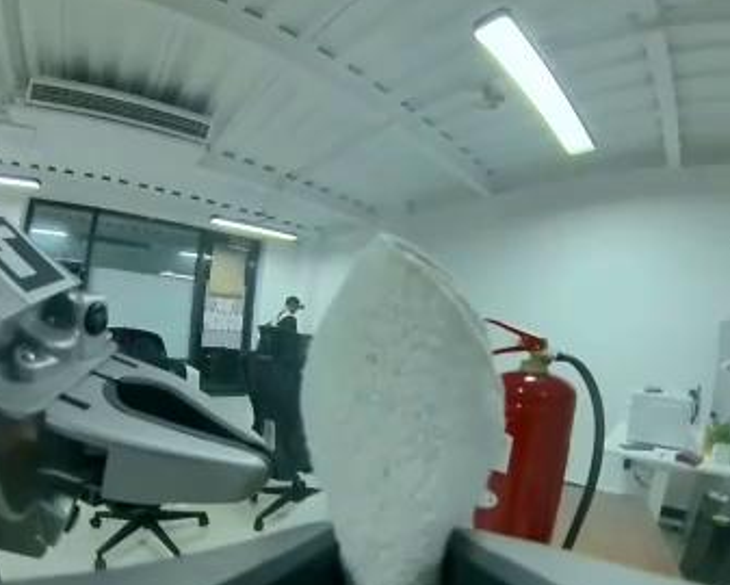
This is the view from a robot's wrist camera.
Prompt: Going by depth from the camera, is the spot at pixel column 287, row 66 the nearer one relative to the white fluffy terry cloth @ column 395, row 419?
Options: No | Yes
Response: No

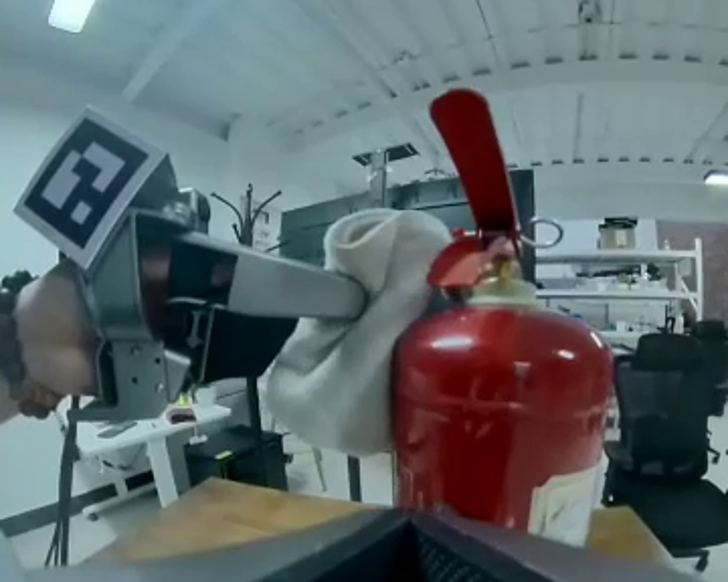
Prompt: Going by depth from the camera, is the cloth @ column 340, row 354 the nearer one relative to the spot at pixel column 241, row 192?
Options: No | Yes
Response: Yes

